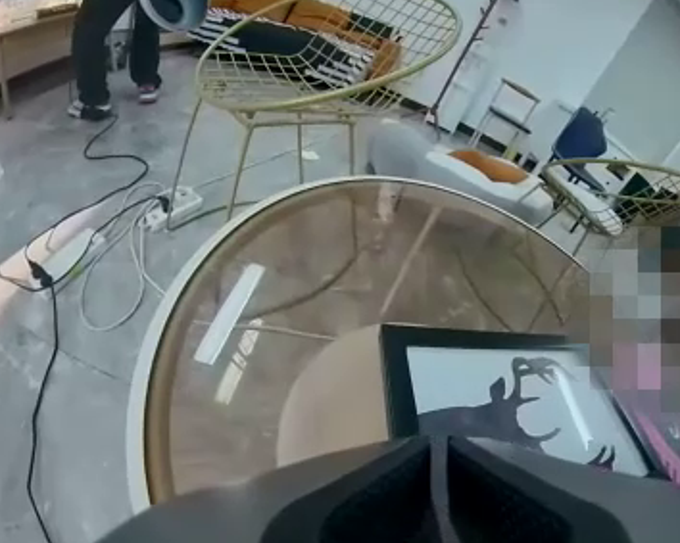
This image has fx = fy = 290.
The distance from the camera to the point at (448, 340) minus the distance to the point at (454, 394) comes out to 2.9 centimeters.
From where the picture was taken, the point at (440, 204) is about 42.3 centimeters away.
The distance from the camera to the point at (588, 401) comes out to 15.7 centimeters.
